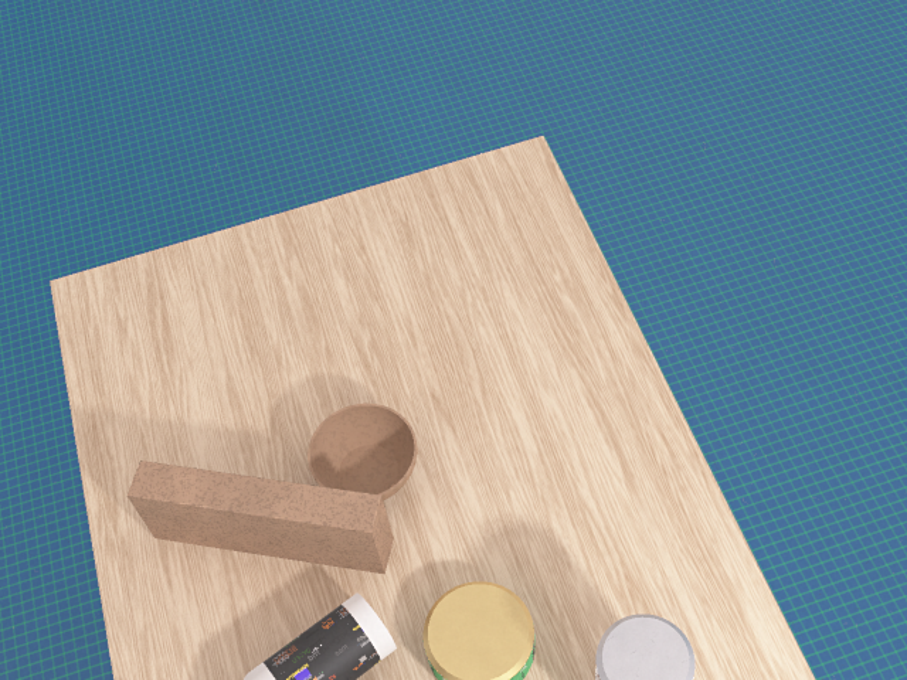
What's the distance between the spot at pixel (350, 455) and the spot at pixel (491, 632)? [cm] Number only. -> 21.2
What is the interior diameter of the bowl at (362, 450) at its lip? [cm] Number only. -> 8.7
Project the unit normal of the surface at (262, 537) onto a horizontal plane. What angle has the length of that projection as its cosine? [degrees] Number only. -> 0
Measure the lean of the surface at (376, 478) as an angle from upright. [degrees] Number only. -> 90
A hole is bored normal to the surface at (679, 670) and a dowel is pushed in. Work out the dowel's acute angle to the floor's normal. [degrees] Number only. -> 1
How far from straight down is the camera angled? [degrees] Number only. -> 34
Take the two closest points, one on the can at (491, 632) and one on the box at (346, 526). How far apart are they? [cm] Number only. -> 5.8
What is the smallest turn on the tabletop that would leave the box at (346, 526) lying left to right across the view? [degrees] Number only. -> 11
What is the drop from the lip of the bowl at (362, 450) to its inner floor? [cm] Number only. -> 3.6
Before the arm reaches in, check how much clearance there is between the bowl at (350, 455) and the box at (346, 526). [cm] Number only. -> 0.9
